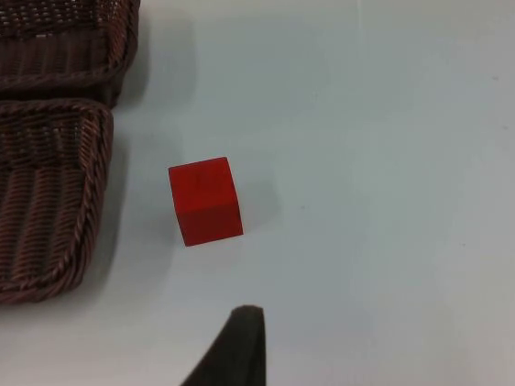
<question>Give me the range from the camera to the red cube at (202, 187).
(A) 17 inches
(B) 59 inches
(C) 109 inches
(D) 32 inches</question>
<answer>(A)</answer>
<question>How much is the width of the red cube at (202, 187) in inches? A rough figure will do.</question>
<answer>2 inches</answer>
